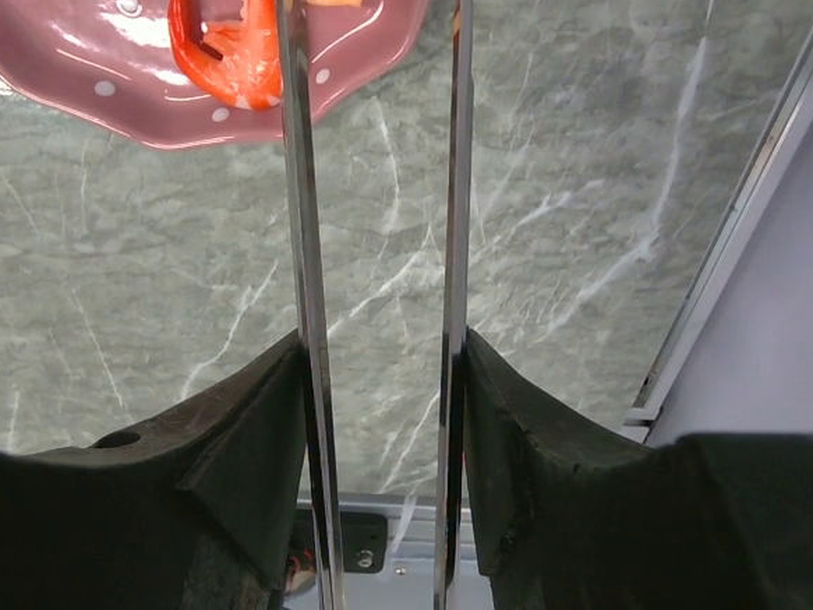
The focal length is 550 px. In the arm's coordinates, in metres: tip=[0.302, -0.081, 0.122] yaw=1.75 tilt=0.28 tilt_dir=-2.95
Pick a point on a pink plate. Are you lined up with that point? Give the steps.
Pink plate: at (66, 17)
Spot straight below the gripper: (394, 170)
Gap right in the picture ~ -0.117 m
Gap up in the picture ~ 0.065 m
Picture right, in the arm's axes = (cos(yaw), sin(yaw)) = (cos(1.75), sin(1.75)) = (-0.178, 0.984)
Picture up, in the arm's axes = (-sin(yaw), cos(yaw)) = (-0.984, -0.178)
Move = gap right * picture right + gap up * picture up = -0.117 * (-0.178, 0.984) + 0.065 * (-0.984, -0.178) = (-0.043, -0.127) m
Goal = tip + move = (0.302, -0.081) + (-0.043, -0.127) = (0.259, -0.208) m
Length of the move = sqrt((-0.043)**2 + (-0.127)**2) = 0.134 m
Lined up (within 0.02 m)? 0.134 >= 0.02, so no
